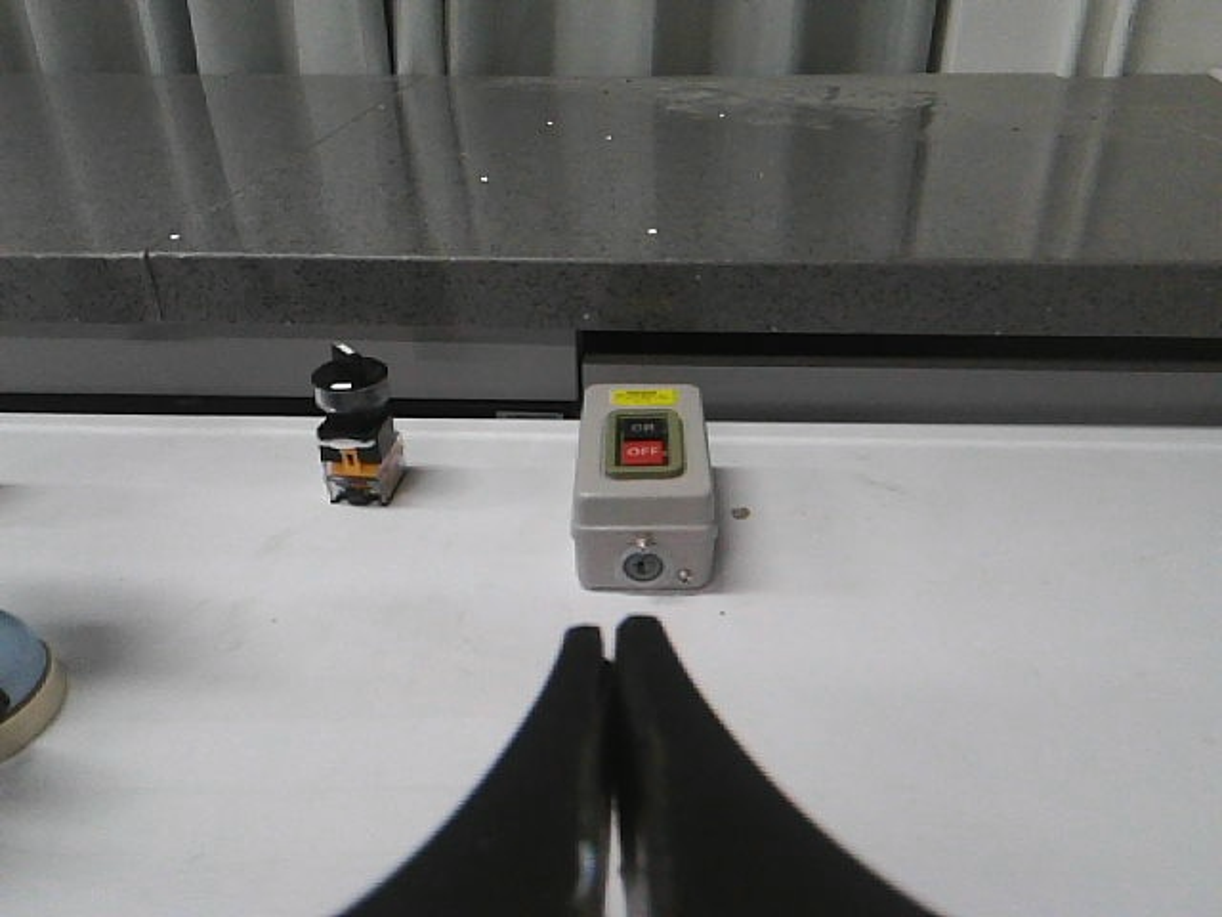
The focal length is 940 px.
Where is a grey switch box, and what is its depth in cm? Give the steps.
Pixel: (642, 488)
Endpoints: (575, 487), (713, 487)
Size in the image = 713 - 575 = 138 px
True size: about 5.5 cm
Distance = focal length * true size / size in the image = 940 * 5.5 / 138 = 37.5 cm
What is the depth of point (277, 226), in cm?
53.0
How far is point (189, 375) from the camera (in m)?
0.538
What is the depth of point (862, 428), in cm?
51.4
